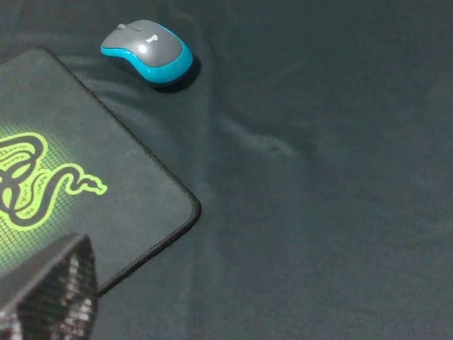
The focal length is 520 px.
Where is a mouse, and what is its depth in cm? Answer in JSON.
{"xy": [157, 56], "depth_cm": 46.4}
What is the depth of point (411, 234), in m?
0.382
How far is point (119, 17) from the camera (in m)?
0.561
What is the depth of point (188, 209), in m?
0.401
